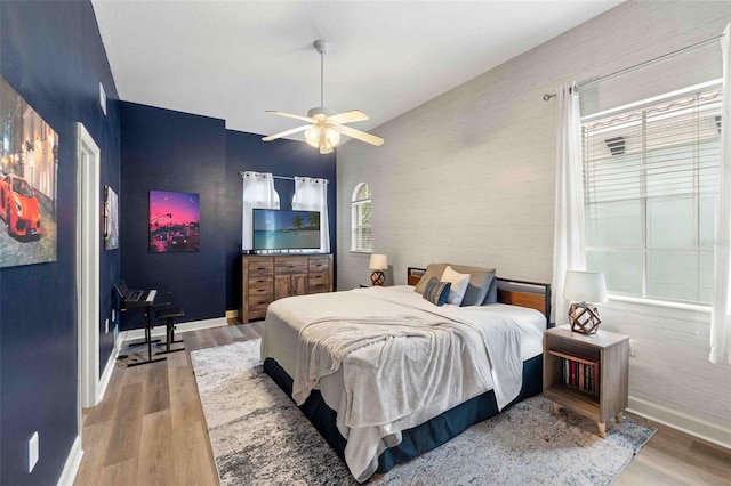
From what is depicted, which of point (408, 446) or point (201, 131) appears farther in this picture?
point (201, 131)

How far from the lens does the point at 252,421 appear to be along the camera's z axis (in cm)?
245

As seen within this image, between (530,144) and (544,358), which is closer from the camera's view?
(544,358)

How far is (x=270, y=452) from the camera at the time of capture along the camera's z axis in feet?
6.88

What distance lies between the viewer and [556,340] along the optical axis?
2.61m

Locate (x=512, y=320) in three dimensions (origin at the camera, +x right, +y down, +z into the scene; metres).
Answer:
(1.21, 0.64, 2.70)

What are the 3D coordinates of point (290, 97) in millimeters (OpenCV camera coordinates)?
(-982, -1911, 4301)

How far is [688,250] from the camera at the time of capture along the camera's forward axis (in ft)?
7.57

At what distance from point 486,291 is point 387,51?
2.59m

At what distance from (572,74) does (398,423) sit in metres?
3.23

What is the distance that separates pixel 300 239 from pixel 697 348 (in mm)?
5151

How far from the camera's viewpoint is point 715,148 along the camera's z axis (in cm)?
220

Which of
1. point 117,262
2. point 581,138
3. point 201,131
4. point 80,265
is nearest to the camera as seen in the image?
point 80,265

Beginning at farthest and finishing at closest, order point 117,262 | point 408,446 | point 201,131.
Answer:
point 201,131
point 117,262
point 408,446

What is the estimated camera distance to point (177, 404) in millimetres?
2742

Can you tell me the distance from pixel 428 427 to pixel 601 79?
302 centimetres

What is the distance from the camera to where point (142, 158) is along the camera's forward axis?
14.7 feet

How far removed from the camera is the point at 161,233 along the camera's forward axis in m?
4.61

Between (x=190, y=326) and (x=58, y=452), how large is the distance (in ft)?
10.8

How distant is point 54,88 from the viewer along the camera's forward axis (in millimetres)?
1672

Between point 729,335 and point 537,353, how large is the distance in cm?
115

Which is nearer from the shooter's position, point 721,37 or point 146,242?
point 721,37

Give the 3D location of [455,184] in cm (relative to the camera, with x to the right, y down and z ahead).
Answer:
(111, -73, 407)
